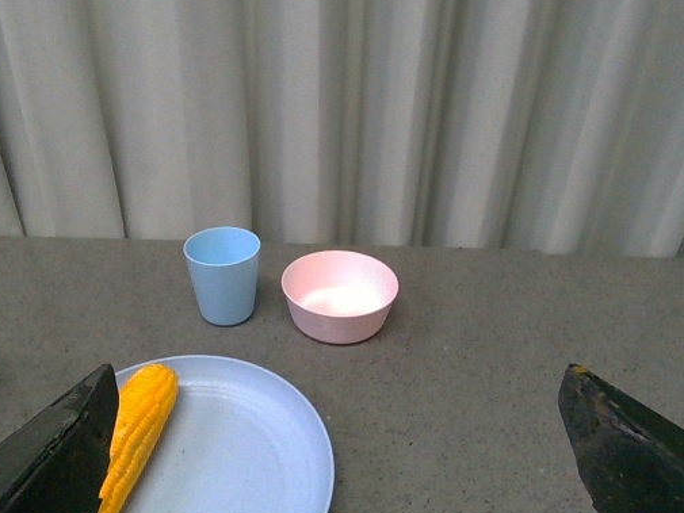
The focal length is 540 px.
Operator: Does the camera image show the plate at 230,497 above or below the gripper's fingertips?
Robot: Below.
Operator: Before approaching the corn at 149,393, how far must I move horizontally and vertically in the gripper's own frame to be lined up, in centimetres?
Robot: 11.4 centimetres to the left; 23.4 centimetres down.
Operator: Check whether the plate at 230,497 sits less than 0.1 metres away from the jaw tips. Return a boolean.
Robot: false
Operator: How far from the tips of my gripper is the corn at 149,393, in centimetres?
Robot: Approximately 35.1 centimetres.
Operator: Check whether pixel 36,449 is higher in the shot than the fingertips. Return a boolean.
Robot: False.
